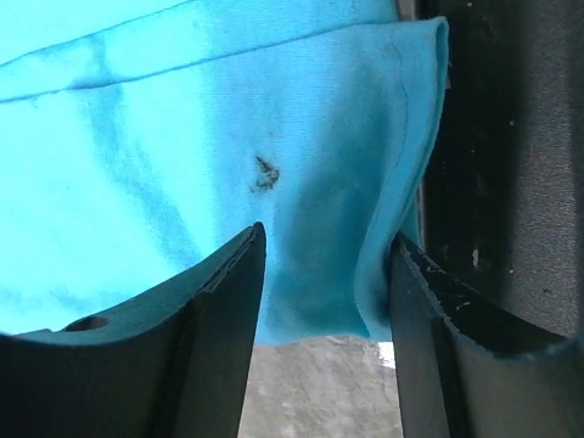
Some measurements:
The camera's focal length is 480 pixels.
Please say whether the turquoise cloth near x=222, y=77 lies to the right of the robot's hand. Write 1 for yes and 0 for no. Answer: 0
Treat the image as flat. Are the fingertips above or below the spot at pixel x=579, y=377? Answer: above
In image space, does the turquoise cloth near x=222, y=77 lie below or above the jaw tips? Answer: above
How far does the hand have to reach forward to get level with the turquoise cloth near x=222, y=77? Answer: about 47 mm
